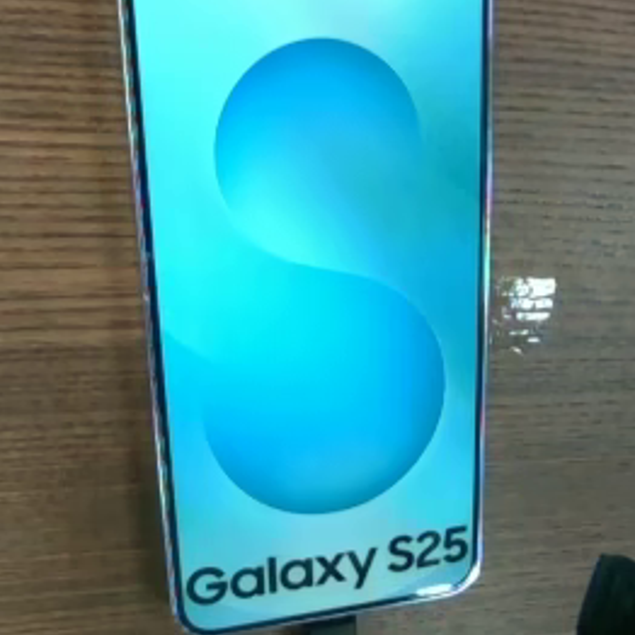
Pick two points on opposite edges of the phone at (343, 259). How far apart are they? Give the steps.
Real size ≈ 6.9 cm
Endpoints: (143, 262), (484, 257)
Size in the image = √((484 − 143)² + (262 − 257)²) = 341 px
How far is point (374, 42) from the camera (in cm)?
14.6
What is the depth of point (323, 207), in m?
0.151
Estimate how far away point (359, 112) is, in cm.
14.8
